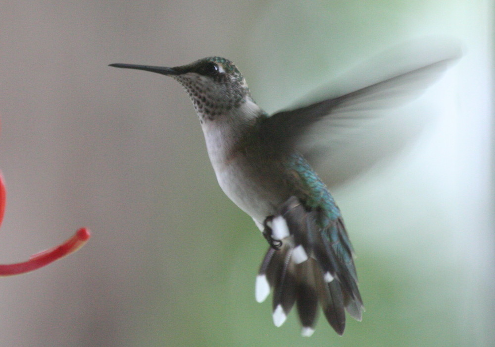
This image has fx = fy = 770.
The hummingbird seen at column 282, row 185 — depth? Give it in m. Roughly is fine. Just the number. 0.18
